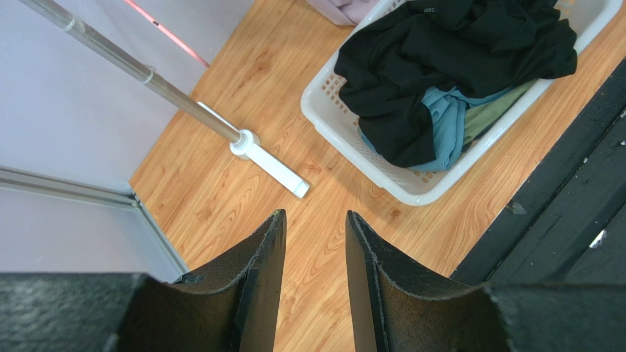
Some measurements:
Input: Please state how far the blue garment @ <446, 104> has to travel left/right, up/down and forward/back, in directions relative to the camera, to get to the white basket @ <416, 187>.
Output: 4 centimetres to the left, 11 centimetres down, 1 centimetre forward
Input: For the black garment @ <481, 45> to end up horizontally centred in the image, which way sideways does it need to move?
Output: Left
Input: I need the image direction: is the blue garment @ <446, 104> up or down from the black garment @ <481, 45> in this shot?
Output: Down
